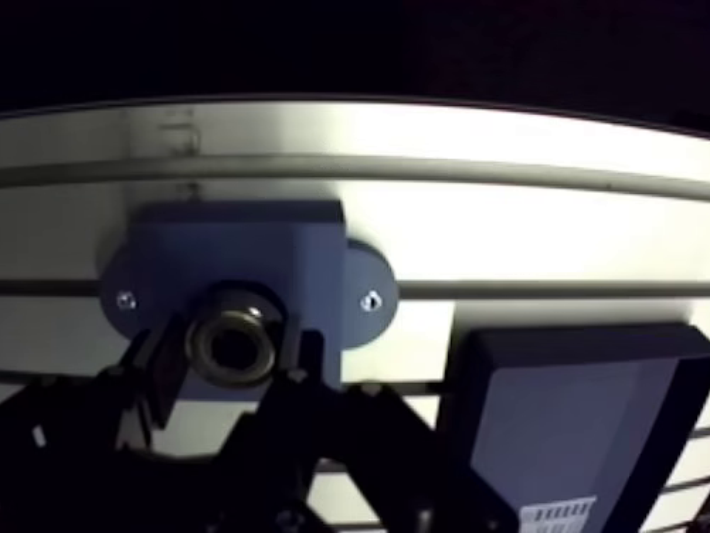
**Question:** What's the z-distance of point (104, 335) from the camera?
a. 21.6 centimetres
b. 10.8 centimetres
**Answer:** a. 21.6 centimetres

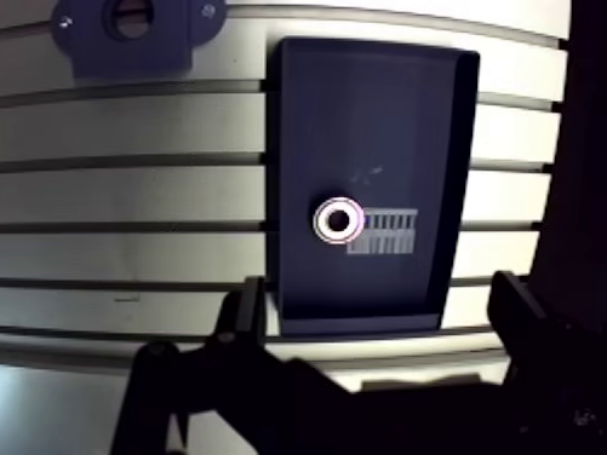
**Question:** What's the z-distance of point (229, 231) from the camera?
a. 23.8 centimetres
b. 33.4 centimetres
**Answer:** b. 33.4 centimetres

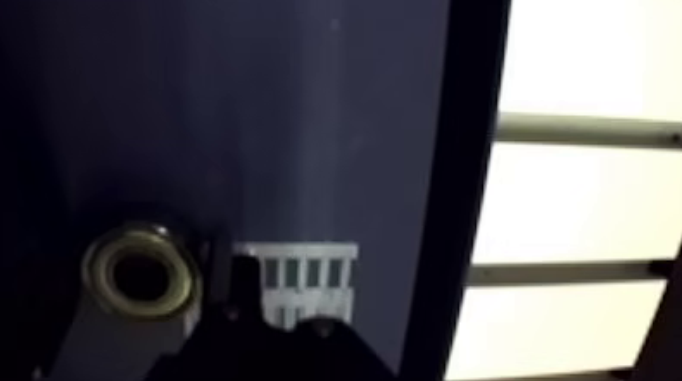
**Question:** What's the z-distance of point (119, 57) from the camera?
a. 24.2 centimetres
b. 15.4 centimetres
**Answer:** b. 15.4 centimetres

